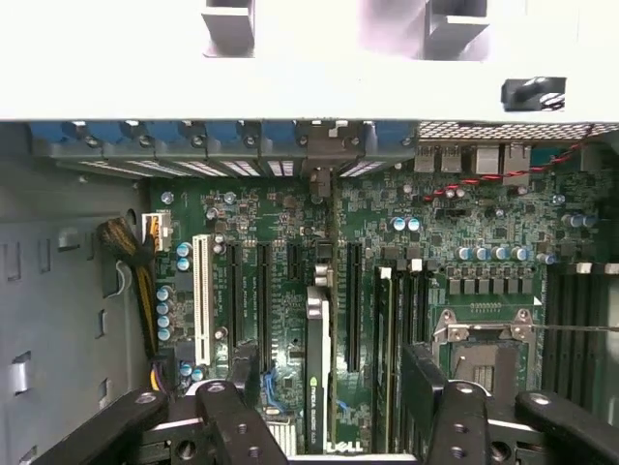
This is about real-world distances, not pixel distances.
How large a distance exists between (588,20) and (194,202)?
313 millimetres

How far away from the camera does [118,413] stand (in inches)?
3.46

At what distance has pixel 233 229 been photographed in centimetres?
25.9

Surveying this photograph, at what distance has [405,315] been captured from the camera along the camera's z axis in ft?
0.87

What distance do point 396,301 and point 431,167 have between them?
0.306 feet

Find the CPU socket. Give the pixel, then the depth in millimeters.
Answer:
[484,354], 270 millimeters

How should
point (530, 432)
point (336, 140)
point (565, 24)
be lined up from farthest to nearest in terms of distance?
point (565, 24) → point (336, 140) → point (530, 432)

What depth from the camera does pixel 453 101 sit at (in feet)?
0.36

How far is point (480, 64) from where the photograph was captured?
109 millimetres

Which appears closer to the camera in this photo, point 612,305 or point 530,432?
point 530,432

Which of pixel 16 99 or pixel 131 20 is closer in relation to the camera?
pixel 16 99

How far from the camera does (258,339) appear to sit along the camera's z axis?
0.865 ft

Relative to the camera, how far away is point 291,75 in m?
0.11

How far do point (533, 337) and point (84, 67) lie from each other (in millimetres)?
304

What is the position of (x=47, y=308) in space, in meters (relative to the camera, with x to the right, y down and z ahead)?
(-0.109, 0.030, 0.157)

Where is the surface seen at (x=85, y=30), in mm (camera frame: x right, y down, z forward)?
(-156, -145, 264)

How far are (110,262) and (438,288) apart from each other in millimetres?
210

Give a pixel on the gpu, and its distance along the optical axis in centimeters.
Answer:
[318, 372], 19.5 centimeters

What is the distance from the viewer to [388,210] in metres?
0.26
